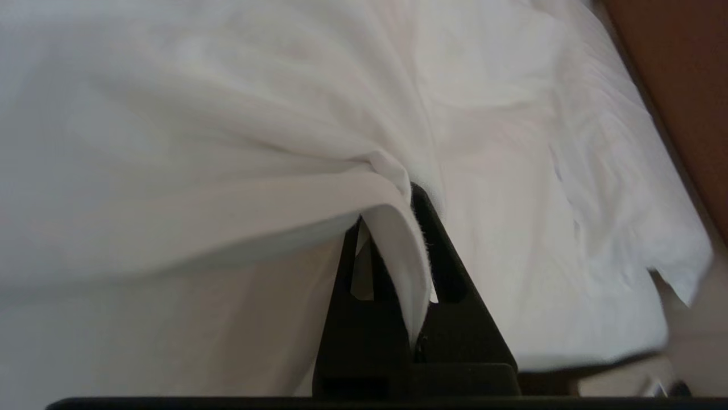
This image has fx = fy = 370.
Give the 3D distance separating the spot at pixel (705, 362) and the spot at pixel (621, 371). A rough figure will do.
around 34 cm
Give me the depth of the spot at pixel (705, 362). A rough figure will do.
around 90 cm
In this image, which is closer: the spot at pixel (705, 169) or the spot at pixel (612, 228)?
the spot at pixel (612, 228)
For this photo, is the spot at pixel (621, 371) or the spot at pixel (675, 116) closer to the camera?
the spot at pixel (621, 371)
Tell me how far it is between the spot at pixel (705, 169) and the spot at pixel (692, 142). A rough figure will do.
around 7 cm
